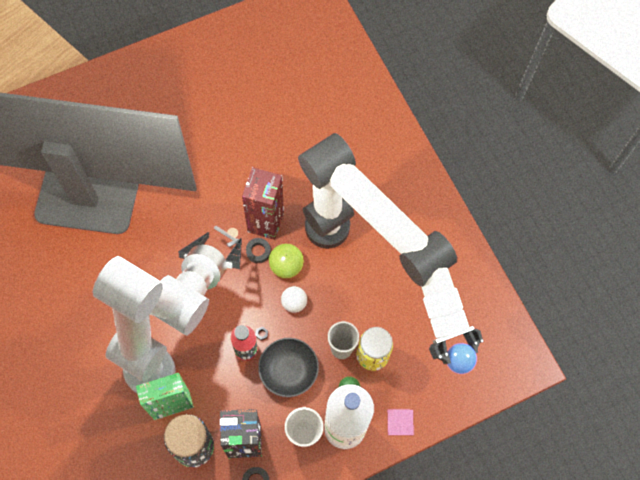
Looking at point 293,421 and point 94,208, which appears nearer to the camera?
point 293,421

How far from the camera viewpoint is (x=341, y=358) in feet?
6.476

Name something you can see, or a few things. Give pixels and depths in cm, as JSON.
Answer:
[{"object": "ball", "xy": [462, 358], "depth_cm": 175.1}, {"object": "bottle", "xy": [348, 416], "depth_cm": 167.0}]

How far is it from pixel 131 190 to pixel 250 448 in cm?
68.4

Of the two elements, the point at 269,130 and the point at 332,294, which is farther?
the point at 269,130

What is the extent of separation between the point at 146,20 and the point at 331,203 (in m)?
1.456

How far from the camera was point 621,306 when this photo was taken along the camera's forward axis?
2.720 m

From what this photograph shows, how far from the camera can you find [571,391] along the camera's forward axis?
103.42 inches

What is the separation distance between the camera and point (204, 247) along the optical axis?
1.831 m

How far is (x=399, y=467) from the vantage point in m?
2.542

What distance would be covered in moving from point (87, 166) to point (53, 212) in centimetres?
20.6

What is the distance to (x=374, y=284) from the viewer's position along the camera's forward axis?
2046mm

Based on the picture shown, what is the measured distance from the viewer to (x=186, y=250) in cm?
189.9

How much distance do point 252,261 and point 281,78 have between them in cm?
48.1

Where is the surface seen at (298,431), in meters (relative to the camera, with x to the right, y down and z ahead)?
(-0.045, 0.405, 1.923)

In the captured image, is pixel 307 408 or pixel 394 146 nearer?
pixel 307 408

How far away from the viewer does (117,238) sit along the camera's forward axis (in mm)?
2074

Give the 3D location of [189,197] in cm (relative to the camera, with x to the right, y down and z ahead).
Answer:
(-30.3, -9.9, 211.3)
